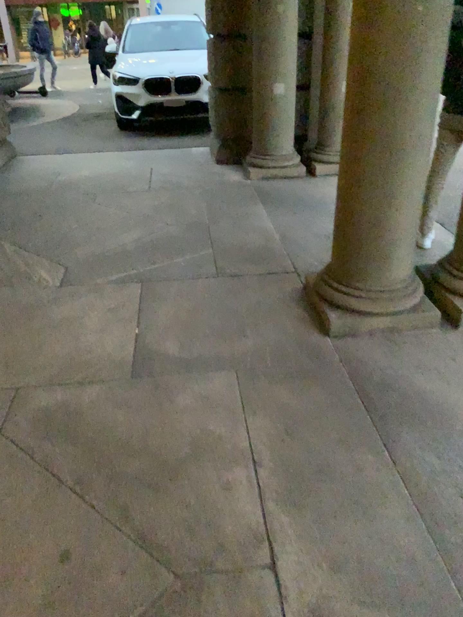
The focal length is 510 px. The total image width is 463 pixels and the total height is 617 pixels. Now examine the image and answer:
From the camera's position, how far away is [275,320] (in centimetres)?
279

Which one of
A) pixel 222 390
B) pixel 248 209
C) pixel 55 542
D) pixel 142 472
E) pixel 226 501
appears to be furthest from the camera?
pixel 248 209

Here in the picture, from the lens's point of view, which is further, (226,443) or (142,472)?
(226,443)

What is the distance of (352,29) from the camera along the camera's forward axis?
218 cm

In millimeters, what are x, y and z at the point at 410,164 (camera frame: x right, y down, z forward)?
(809, -622, 2314)

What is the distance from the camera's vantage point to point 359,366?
7.91ft

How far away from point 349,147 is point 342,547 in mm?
1679

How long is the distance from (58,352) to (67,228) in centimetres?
177

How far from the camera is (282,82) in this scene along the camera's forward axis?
4.96 m

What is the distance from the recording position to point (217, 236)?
12.6ft

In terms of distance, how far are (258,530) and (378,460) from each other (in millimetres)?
543

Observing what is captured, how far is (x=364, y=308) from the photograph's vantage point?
2.64 m

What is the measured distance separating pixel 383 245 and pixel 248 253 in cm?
122

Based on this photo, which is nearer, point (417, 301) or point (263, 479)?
point (263, 479)

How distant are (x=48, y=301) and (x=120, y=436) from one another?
1.28m

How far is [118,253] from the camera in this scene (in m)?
3.61

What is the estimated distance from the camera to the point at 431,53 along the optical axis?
2.10 metres

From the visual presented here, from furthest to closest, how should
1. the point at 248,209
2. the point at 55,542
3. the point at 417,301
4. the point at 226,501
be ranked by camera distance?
the point at 248,209, the point at 417,301, the point at 226,501, the point at 55,542

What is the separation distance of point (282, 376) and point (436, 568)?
3.34 ft

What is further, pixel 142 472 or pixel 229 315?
pixel 229 315

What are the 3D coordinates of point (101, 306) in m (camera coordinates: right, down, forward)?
(-0.74, 0.02, 2.94)

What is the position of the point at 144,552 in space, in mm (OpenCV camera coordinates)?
(-264, 770, 1579)

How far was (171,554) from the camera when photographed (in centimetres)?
157
